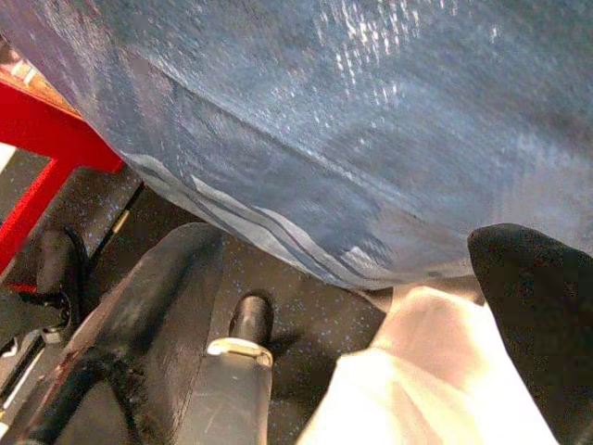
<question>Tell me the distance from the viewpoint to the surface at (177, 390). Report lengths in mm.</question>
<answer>69 millimetres</answer>
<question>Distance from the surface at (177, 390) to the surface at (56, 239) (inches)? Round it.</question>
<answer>26 inches</answer>
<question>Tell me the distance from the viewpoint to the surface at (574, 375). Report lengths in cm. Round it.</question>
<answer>7 centimetres</answer>
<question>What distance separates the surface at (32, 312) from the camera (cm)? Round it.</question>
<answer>54 centimetres</answer>
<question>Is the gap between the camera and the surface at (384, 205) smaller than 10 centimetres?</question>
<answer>No</answer>
